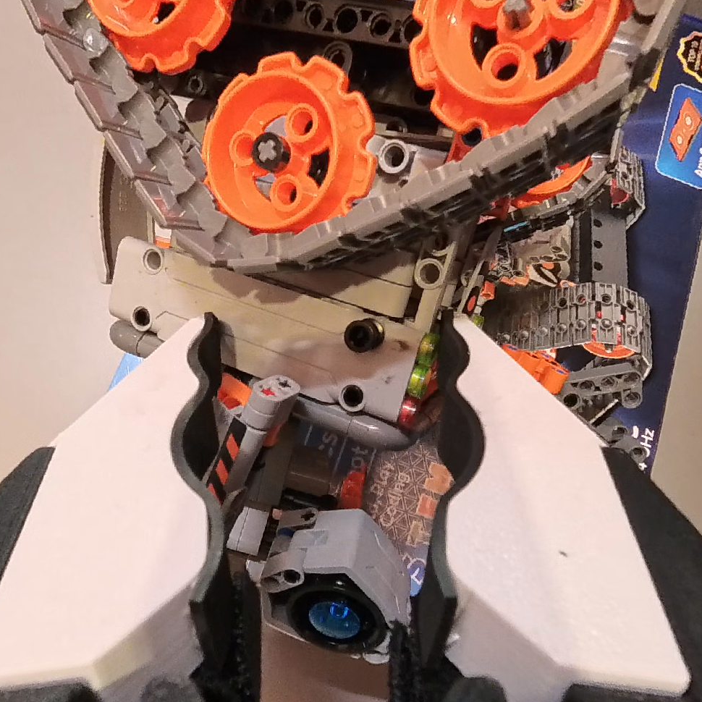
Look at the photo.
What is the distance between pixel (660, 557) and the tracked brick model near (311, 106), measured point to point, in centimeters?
Straight line: 9.5 cm.
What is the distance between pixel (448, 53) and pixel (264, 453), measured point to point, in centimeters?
Straight line: 9.4 cm.
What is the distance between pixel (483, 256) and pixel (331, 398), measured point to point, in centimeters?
Straight line: 5.7 cm.
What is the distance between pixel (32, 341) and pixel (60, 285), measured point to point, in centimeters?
Straight line: 3.2 cm.
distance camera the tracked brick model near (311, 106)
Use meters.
It's 0.113 m away.
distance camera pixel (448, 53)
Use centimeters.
It's about 10.7 cm away.
